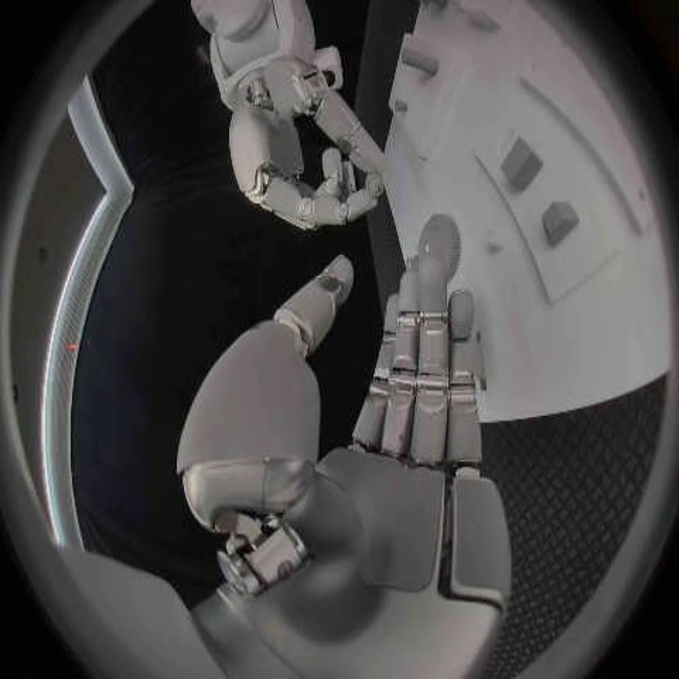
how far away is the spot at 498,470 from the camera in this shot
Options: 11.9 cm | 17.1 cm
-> 11.9 cm
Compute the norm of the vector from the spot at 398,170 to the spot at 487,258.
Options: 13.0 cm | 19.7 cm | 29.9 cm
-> 19.7 cm
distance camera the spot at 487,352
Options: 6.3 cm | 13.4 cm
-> 13.4 cm
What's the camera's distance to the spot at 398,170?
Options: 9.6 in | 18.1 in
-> 9.6 in
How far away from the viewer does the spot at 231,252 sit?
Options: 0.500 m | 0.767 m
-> 0.767 m
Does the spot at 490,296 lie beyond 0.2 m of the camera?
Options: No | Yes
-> No
